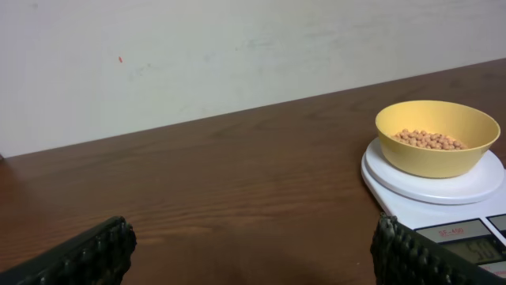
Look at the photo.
What's the distance from the claw tips to the display at (477, 250)?
[A] 25.4 inches
[B] 15.7 inches
[C] 9.7 inches
Answer: C
What's the distance from the claw tips to the bowl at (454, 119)?
[A] 13.4 inches
[B] 8.9 inches
Answer: A
What's the distance from the claw tips to the scale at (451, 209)?
[A] 4.8 inches
[B] 2.2 inches
[C] 10.4 inches
Answer: C
